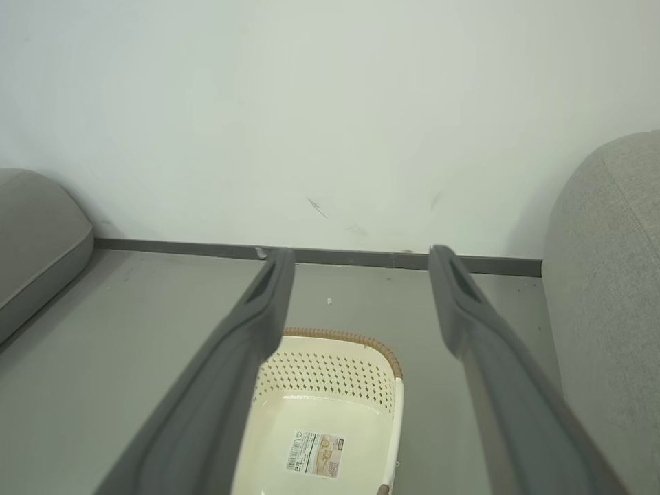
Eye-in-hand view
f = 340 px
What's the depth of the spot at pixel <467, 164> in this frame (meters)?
0.542

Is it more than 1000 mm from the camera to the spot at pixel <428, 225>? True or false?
false

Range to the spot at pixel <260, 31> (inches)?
20.0

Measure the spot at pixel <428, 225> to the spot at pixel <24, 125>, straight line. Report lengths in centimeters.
101.8

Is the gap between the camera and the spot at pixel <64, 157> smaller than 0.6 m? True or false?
false

